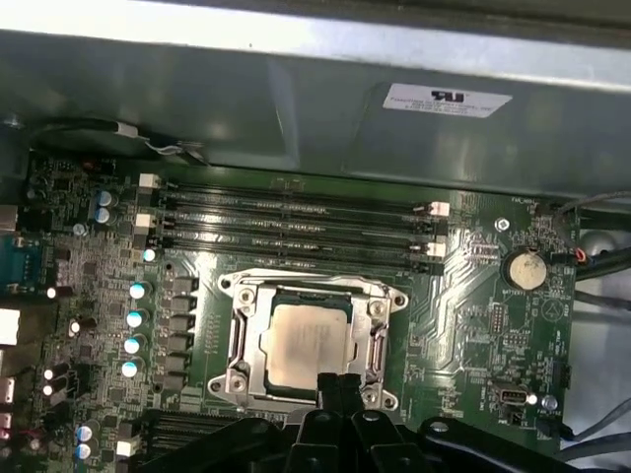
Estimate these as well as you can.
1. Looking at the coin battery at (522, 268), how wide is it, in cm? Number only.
2.3
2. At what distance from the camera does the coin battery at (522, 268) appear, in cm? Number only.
20.7
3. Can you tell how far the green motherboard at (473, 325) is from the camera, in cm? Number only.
21.2
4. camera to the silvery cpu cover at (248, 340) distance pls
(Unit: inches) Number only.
8.1
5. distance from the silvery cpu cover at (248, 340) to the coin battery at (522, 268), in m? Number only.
0.149
